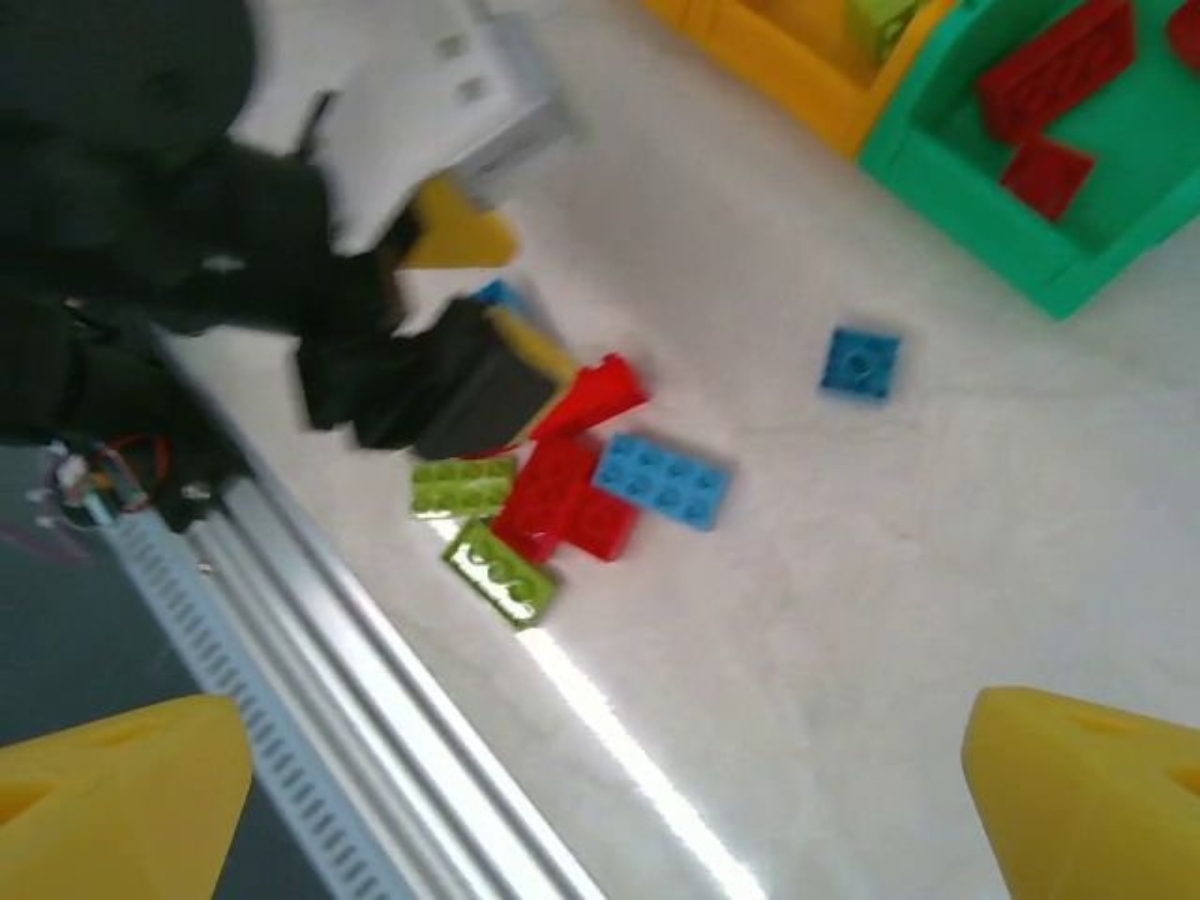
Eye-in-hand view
> Estimate the blue lego near 657,479's real width, not how big it looks in the image.
3.0 cm
> Length of the blue lego near 657,479?
6.5 cm
> How far does the blue lego near 657,479 lie from the point of view of this shot?
37.5 cm
